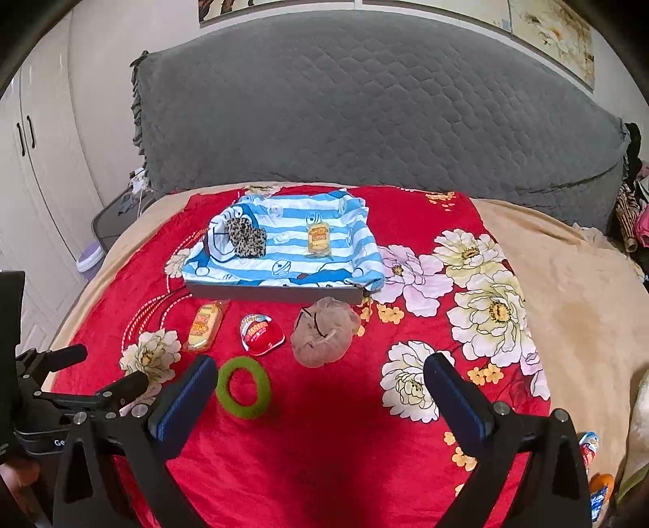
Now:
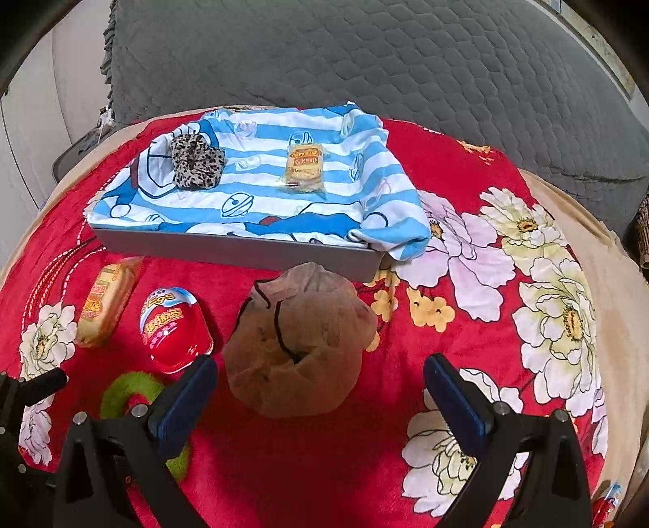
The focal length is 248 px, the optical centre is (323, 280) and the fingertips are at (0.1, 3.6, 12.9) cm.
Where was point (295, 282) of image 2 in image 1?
[321, 306]
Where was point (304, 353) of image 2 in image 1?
[328, 334]
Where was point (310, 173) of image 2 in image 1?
[322, 246]
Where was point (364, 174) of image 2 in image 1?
[354, 242]
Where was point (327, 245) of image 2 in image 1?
[335, 287]
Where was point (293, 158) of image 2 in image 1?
[311, 235]
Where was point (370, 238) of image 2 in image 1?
[354, 282]
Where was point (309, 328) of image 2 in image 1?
[329, 325]
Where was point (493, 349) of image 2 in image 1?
[431, 331]
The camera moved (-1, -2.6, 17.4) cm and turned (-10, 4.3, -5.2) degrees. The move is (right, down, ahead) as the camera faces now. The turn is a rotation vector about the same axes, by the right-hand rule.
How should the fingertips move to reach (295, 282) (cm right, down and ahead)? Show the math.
In image 1: (321, 306)
Lens distortion: too large to triangulate
Depth ≈ 15.3 cm
Right of the camera = (x − centre x) × depth / focal length = (295 − 323) × 15.3 / 248 = -1.7 cm
Down from the camera = (y − centre y) × depth / focal length = (282 − 280) × 15.3 / 248 = 0.1 cm
From the fingertips = (right, down, depth) − fingertips = (-1.7, 0.1, 15.3) − (0.1, 3.6, 12.9) = (-1.8, -3.5, 2.4) cm
If I closed now, would that point be between the fingertips? no
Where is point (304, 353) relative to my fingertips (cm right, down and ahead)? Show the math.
In image 1: (328, 334)
Lens distortion: small
With the camera's turn undone = (328, 334) rotated by (10, -4.3, 5.2) degrees = (307, 289)
Disparity in y = 289 − 353 = -64 px
Pixels from centre = 289 − 280 = 9 px
Depth = (focal length × move down − pixels from centre × move ahead) / disparity = (248 × (-2.6) − 9 × 17.4) / (-64) = (-644.8 − 156.6) / (-64) = -801.4 / (-64) = 12.5 cm
Right of the camera = (x − centre x) × depth / focal length = (304 − 323) × 12.5 / 248 = -1.0 cm
Down from the camera = (y − centre y) × depth / focal length = (353 − 280) × 12.5 / 248 = 3.7 cm
From the fingertips = (right, down, depth) − fingertips = (-1.0, 3.7, 12.5) − (0.1, 3.6, 12.9) = (-1.1, 0.1, -0.4) cm
If I closed now, would that point be between the fingertips? yes
